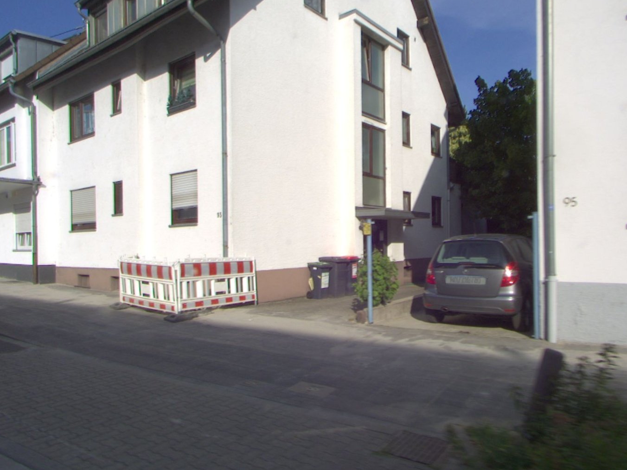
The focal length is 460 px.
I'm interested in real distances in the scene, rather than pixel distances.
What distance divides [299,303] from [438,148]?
35.0ft

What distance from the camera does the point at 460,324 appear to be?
26.7ft

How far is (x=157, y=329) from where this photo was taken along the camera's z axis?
8.10 meters

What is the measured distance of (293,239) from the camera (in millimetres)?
11816

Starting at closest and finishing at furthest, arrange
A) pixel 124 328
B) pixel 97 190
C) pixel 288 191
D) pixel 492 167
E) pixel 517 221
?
pixel 124 328 < pixel 288 191 < pixel 97 190 < pixel 517 221 < pixel 492 167

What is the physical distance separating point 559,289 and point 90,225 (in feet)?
43.9

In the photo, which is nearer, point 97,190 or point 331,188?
point 331,188

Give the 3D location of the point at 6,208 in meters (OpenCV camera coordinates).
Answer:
(-11.54, -0.96, 17.72)

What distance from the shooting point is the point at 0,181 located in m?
15.2

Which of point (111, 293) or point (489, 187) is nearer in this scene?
point (111, 293)

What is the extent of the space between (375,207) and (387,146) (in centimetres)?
217

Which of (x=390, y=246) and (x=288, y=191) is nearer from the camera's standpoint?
(x=288, y=191)

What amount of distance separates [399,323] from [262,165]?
5036 millimetres

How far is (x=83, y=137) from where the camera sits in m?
14.8

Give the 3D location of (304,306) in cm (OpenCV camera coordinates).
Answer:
(-20, 158, 1048)

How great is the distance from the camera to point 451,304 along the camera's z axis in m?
7.51

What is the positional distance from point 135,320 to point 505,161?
15260 mm

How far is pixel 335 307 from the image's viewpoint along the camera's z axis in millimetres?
10050

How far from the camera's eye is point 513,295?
6.99 metres

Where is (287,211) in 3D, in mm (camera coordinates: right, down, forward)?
(-639, -566, 11659)

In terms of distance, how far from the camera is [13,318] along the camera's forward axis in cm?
931

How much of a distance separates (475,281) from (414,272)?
365 inches

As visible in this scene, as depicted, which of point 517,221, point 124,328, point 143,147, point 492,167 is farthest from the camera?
point 492,167
